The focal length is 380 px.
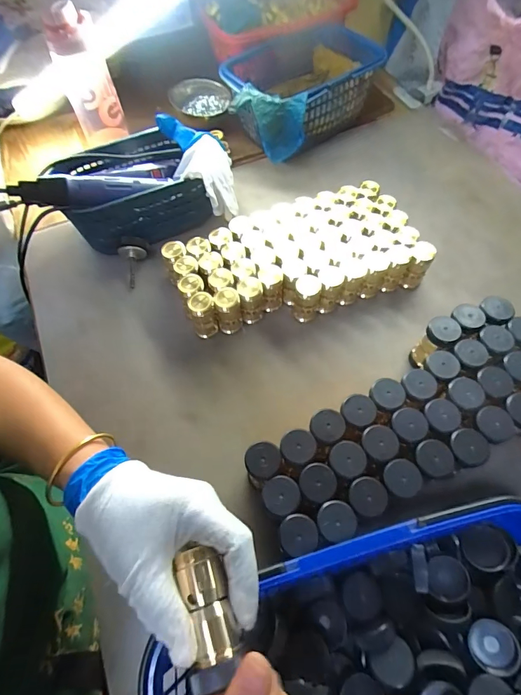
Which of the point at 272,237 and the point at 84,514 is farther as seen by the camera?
the point at 272,237

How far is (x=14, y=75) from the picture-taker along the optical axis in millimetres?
651

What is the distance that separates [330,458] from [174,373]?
227mm

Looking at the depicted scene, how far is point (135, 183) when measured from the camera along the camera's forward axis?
0.52 metres

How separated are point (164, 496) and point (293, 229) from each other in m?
0.38

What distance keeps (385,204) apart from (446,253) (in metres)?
0.12

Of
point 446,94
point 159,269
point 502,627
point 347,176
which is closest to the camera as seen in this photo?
point 502,627

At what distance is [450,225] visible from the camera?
1.919ft

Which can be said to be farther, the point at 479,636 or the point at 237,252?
the point at 237,252

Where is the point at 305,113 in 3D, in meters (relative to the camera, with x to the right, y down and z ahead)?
(0.069, -0.355, 0.579)

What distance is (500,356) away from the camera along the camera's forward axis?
0.40 metres

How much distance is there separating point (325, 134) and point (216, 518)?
2.168ft

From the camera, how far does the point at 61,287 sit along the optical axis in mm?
550

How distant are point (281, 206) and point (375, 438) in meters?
0.35

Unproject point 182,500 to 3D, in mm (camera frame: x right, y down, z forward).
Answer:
(-49, 96, 240)

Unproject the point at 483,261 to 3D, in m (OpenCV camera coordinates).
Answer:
(0.321, -0.124, 0.550)

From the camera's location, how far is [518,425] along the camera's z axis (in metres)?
0.37

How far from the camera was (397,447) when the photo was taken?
35.7 centimetres

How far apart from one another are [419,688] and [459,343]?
1.000ft

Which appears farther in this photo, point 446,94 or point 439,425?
point 446,94

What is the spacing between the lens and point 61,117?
26.74 inches

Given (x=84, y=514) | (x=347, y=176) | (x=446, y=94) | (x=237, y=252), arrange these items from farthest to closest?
(x=446, y=94)
(x=347, y=176)
(x=237, y=252)
(x=84, y=514)

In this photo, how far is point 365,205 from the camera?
1.745 feet
